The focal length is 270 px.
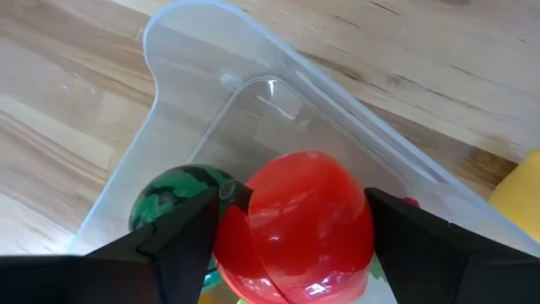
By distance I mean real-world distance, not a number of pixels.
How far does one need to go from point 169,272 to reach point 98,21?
18.1cm

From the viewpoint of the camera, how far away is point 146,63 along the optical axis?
171mm

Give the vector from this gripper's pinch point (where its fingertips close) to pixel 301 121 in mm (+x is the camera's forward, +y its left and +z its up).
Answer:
(46, -7, 38)

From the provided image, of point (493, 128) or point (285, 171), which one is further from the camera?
point (493, 128)

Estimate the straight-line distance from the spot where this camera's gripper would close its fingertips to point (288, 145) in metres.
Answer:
0.055

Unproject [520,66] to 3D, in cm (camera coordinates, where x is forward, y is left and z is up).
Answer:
(12.9, -11.8, 4.2)

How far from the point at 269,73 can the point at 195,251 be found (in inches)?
4.26

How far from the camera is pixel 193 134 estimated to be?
0.562ft

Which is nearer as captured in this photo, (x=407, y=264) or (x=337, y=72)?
(x=407, y=264)

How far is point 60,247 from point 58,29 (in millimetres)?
161

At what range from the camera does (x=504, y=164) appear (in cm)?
13.7

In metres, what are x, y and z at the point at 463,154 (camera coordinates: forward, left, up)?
(0.140, -0.099, 0.000)

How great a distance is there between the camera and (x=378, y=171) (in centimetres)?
15.1

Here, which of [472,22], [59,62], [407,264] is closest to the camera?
[407,264]

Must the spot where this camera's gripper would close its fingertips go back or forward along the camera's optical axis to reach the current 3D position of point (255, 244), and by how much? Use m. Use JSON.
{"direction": "back", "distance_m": 0.027}

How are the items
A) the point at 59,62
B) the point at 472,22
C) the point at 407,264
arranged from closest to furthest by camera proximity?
1. the point at 407,264
2. the point at 472,22
3. the point at 59,62

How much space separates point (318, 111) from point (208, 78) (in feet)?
0.223

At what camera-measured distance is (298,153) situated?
0.101 meters

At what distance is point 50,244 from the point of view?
0.212m

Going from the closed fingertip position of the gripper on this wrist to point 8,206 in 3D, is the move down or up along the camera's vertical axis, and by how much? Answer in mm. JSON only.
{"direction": "down", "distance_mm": 22}

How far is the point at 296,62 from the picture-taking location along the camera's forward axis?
152mm

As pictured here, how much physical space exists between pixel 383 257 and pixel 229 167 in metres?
0.104

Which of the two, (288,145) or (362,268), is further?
(288,145)

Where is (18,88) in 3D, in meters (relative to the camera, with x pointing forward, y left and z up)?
(0.195, 0.183, 0.048)

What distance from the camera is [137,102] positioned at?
0.177 m

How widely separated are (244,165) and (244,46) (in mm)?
69

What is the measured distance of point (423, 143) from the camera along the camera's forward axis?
0.144 meters
